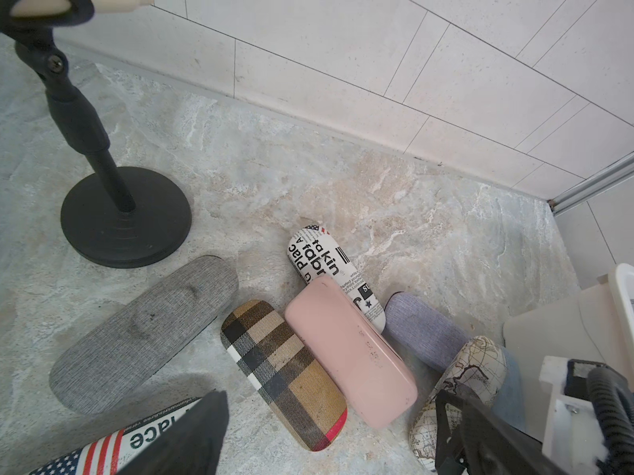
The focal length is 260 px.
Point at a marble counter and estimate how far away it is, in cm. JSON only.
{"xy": [430, 230], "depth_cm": 46.0}
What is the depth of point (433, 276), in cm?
42.3
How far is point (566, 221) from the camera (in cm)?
65.7
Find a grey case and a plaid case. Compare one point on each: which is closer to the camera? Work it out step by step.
Grey case: at (142, 333), depth ~ 23.1 cm
Plaid case: at (281, 370), depth ~ 26.2 cm
Compare the depths: 23.1 < 26.2
Answer: grey case
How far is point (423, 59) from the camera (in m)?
0.397
